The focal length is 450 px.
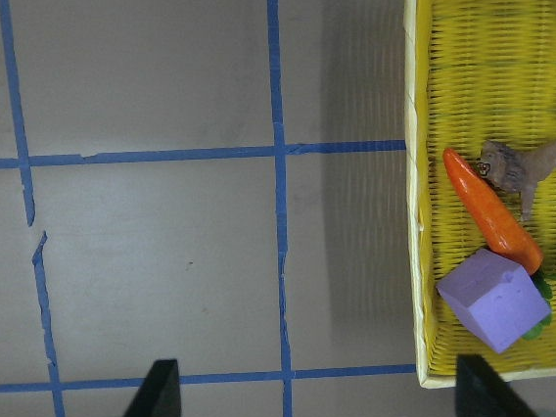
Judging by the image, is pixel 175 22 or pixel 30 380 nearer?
pixel 175 22

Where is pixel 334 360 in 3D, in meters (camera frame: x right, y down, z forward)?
(0.060, 0.161, 0.482)

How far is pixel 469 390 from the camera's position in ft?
0.44

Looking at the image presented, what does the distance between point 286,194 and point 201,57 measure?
0.492ft

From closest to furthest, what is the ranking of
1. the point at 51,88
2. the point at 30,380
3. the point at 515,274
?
the point at 515,274 → the point at 51,88 → the point at 30,380

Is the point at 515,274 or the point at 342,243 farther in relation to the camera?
the point at 342,243

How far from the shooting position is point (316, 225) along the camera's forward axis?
1.479 ft

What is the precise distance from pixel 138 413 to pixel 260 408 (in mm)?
413

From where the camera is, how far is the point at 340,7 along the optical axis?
408 millimetres

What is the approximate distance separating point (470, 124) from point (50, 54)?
1.283ft

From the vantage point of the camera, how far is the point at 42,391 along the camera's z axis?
483 mm

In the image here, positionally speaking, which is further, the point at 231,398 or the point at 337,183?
the point at 231,398

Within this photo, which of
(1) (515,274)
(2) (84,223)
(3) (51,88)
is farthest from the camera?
(2) (84,223)

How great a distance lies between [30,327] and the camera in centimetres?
46.7

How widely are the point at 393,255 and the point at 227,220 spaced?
0.17 meters

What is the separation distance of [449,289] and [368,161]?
5.60 inches

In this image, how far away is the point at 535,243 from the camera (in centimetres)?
42.3

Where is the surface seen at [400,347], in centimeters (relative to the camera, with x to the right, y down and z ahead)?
(13.0, 14.7, 48.1)

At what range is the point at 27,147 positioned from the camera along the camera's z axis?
429mm

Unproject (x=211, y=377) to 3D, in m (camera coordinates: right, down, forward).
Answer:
(-0.070, 0.179, 0.483)

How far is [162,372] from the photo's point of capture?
0.14 meters

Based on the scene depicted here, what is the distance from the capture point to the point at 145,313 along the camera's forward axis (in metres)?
0.47

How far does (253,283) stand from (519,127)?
29.6cm
